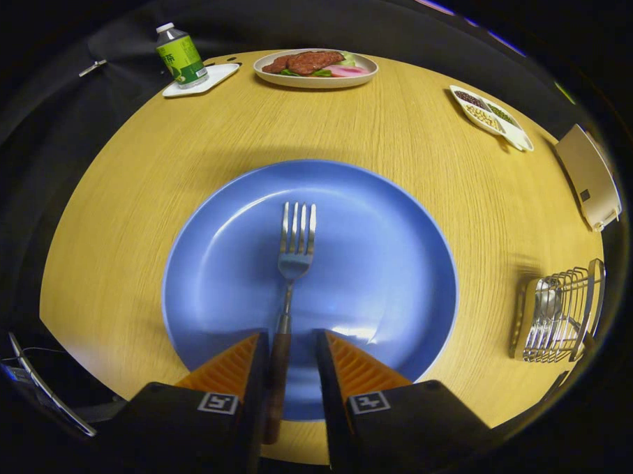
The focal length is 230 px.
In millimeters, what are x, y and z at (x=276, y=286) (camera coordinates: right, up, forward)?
(-28, -40, 158)

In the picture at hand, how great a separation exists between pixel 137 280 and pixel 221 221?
0.119 m

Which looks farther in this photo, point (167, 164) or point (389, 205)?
point (167, 164)

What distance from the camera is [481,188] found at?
200 millimetres

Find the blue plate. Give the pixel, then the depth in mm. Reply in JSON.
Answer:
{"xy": [389, 266], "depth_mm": 163}

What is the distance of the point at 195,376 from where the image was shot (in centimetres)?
7.6

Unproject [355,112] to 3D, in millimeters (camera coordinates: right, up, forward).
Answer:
(51, 175, 239)

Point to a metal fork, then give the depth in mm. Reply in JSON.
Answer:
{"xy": [294, 249], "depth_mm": 163}

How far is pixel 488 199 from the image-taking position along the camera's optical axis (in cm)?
19.6

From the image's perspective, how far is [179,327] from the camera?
125mm

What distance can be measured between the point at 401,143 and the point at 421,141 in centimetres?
2.9

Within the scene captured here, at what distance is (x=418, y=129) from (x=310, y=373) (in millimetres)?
306

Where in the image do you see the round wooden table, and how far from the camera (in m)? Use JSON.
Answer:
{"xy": [123, 217], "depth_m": 0.193}

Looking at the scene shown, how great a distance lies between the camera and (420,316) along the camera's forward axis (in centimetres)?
14.5

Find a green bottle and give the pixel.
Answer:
(180, 56)

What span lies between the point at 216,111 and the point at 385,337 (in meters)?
0.354

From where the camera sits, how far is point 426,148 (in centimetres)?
21.8

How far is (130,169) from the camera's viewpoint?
0.219 m

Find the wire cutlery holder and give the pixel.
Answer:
(559, 312)

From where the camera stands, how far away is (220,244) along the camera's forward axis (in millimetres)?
160

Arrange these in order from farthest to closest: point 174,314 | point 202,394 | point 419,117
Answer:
1. point 419,117
2. point 174,314
3. point 202,394

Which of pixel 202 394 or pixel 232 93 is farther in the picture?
pixel 232 93

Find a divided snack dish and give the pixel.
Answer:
(489, 115)
